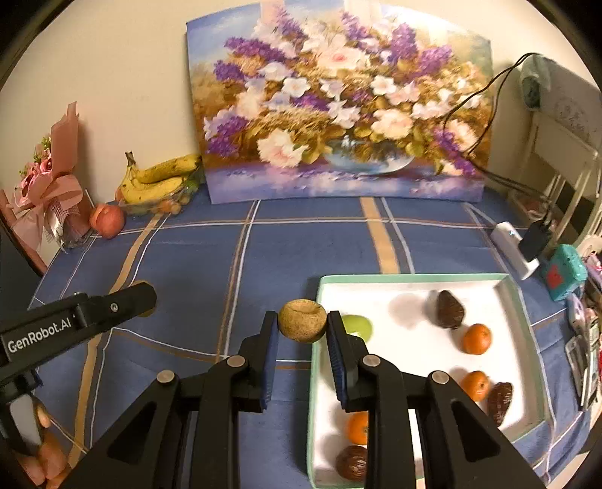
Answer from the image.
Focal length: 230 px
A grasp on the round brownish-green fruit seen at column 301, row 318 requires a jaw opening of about 2.4 cm.
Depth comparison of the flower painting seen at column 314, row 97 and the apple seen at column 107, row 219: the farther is the apple.
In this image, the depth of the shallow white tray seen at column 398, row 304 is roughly 26.4 cm.
